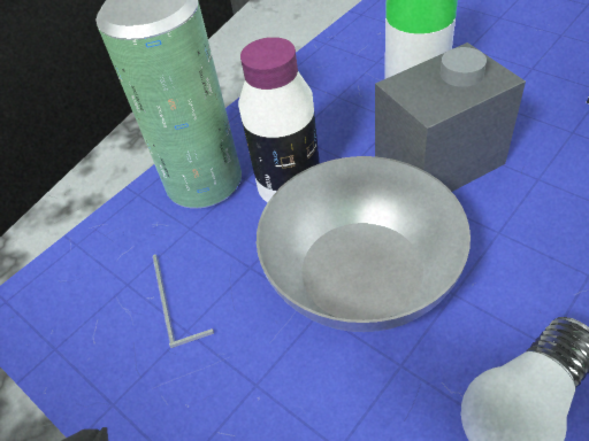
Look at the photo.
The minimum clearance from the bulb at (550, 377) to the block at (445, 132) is 4 inches.
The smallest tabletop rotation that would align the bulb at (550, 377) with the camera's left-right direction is 43 degrees.
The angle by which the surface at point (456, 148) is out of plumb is 0 degrees.
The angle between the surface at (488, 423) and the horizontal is 48 degrees.
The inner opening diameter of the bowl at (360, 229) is 4 inches.
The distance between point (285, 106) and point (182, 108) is 2 inches.
